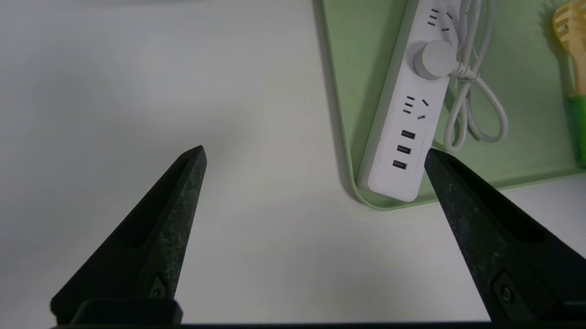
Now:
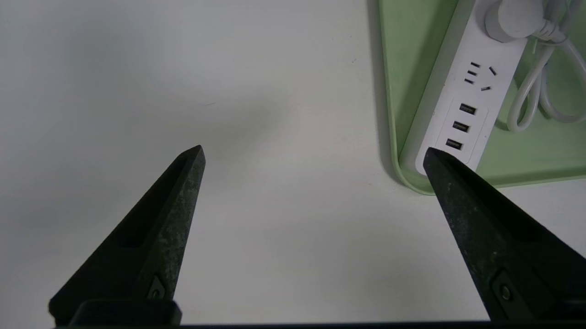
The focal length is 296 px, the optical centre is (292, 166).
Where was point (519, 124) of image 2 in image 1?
[454, 145]
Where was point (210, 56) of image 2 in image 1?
[184, 97]
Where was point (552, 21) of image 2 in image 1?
[464, 63]
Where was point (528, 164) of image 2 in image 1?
hidden
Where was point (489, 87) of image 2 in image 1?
[423, 116]
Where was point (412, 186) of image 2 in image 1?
[370, 204]
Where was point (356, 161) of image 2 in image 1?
[319, 185]
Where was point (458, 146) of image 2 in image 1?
[403, 166]
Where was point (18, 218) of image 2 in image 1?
out of view
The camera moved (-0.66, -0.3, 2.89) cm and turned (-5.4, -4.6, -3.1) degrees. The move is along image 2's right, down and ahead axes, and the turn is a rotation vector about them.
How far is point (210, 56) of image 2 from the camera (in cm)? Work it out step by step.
Same point in image 1: (184, 97)
Lens distortion: small
Corrected for the turn = (184, 97) rotated by (5.4, 4.6, 3.1) degrees = (212, 64)
Parallax in y = 64 − 56 = 8 px, too small to triangulate
Estimated depth ≈ 24.2 cm
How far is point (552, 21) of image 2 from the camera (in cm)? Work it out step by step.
Same point in image 1: (464, 63)
Lens distortion: small
Corrected for the turn = (464, 63) rotated by (5.4, 4.6, 3.1) degrees = (512, 35)
Parallax in x = 512 − 552 = -40 px
Pixels from centre = 512 − 292 = 220 px
Depth = (focal length × move right − pixels from centre × move ahead) / parallax = (296 × (-0.66) − 220 × 2.89) / (-40) = (-195.36 − 635.8) / (-40) = -831.16 / (-40) = 20.8 cm
